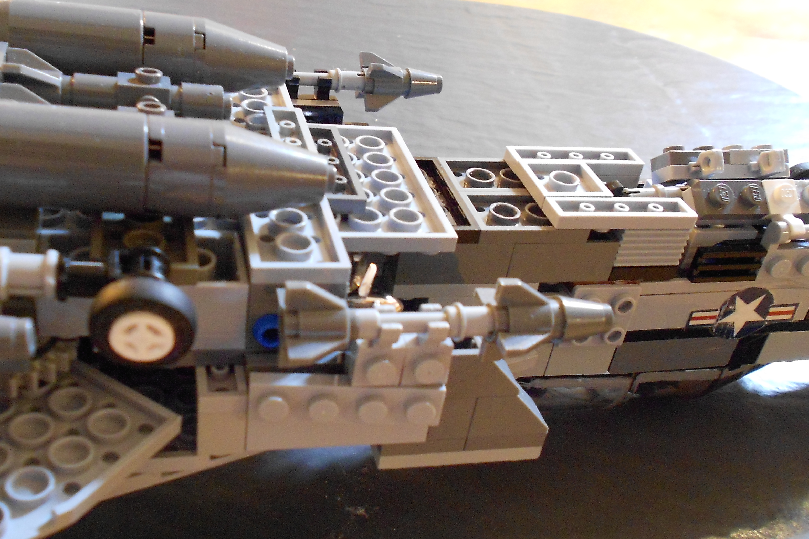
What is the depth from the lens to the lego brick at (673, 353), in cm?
19.9
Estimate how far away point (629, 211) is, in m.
0.17
